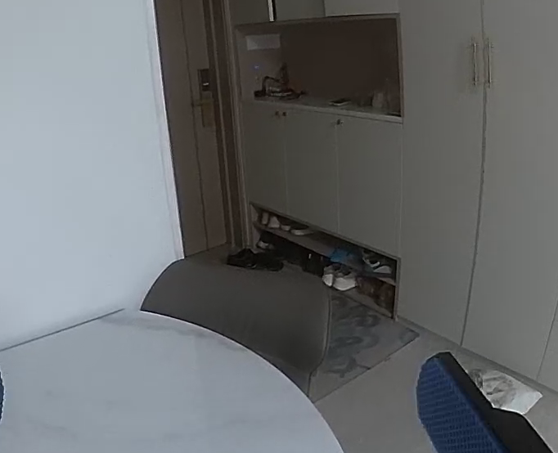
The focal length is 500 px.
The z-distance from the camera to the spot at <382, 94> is 218 centimeters.
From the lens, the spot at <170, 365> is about 94 centimeters away.
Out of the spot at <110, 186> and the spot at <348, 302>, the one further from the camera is the spot at <348, 302>.
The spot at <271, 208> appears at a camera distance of 292 centimeters.
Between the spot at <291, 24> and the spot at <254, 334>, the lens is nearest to the spot at <254, 334>.
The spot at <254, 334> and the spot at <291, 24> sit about 186 centimeters from each other.
